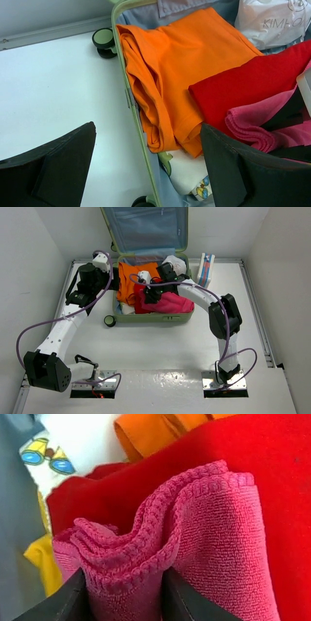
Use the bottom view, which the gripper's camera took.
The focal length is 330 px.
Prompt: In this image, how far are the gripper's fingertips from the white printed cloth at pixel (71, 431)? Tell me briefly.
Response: The distance separating the white printed cloth at pixel (71, 431) from the fingertips is 11.9 centimetres.

